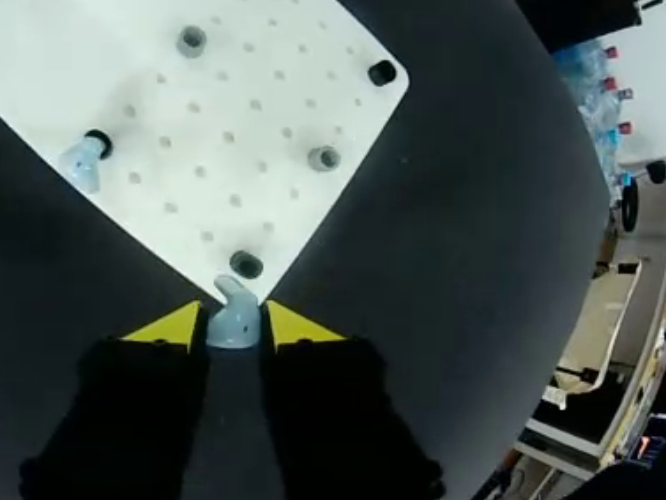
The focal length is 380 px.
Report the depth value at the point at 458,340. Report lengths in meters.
I'd say 0.260 m.
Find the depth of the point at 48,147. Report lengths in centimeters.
Somewhere near 11.4 cm.
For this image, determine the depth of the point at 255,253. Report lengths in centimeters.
It's 16.7 cm away.
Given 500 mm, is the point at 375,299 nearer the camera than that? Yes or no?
yes
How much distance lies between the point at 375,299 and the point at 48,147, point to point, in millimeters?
I get 182 mm.
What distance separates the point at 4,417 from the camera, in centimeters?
12.2 cm.
